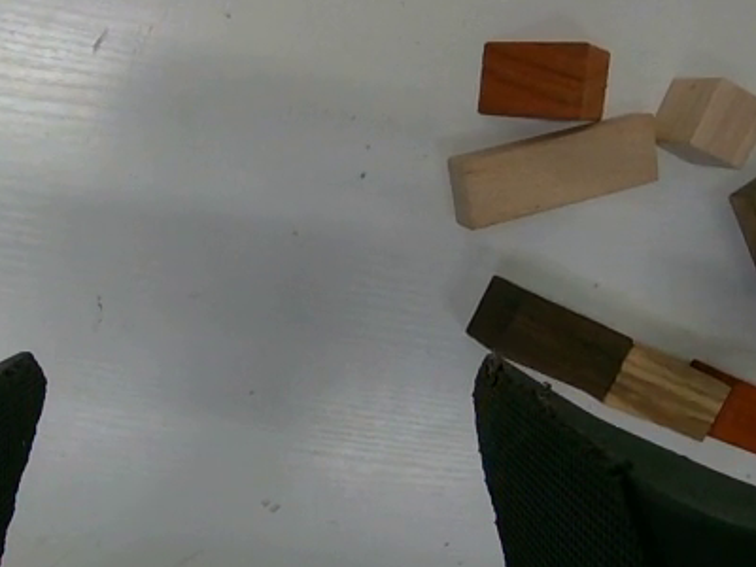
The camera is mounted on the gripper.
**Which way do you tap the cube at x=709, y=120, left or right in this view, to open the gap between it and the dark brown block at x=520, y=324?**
right

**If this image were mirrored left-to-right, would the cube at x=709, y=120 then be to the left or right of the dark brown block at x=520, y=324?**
left

